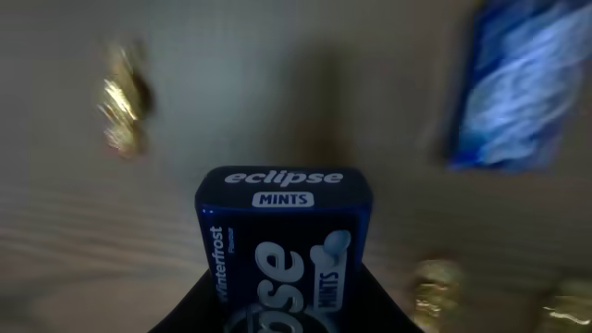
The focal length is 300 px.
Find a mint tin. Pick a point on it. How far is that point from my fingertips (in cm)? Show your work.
Where the fingertips would meet: pixel (295, 262), depth ≈ 9.9 cm
Mint tin: pixel (282, 231), depth ≈ 6.1 cm
Ahead = object depth − fingertip depth = 6.1 − 9.9 = -3.8 cm
Right of the fingertips ≈ -0.3 cm
Down from the fingertips ≈ -1.8 cm
Total distance = √(ahead² + right² + down²) = √((-3.8)² + (-0.3)² + (-1.8)²) = 4.2 cm
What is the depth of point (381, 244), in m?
0.19
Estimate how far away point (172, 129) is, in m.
0.17
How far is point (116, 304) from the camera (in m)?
0.20
